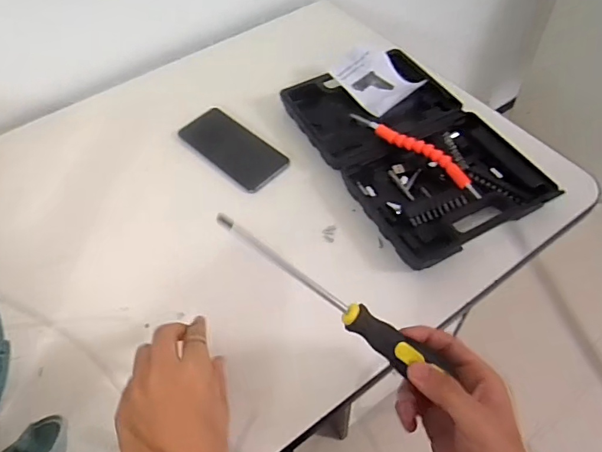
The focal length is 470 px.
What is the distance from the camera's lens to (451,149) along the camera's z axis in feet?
1.91

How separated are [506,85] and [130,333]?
4.303 ft

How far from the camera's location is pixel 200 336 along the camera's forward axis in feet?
1.35

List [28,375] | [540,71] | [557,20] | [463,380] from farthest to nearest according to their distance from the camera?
[540,71] → [557,20] → [28,375] → [463,380]

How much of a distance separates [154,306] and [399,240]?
287 millimetres

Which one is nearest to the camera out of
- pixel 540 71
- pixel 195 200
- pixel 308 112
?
pixel 195 200

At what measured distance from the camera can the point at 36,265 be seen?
547mm

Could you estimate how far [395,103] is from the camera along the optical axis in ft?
2.10

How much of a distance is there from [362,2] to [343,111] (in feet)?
2.08

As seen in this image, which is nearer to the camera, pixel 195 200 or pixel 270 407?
pixel 270 407

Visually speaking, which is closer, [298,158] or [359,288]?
[359,288]

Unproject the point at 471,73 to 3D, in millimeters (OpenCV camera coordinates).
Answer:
(541, -484, 1469)

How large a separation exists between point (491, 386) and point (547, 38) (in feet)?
3.75

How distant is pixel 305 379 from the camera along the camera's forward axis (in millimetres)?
519

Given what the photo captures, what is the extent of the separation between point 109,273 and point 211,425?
0.26 m

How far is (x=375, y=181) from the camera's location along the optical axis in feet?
1.93

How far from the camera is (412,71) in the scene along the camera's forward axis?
686mm

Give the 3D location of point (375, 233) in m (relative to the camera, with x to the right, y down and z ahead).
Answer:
(0.089, 0.009, 0.559)

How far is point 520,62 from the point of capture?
51.75 inches

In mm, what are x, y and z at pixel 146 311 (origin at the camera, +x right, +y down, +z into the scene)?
(-172, 95, 531)

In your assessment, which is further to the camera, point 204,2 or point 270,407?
point 204,2

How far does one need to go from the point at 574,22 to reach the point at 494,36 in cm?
26.1

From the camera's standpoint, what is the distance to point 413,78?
68.5 cm
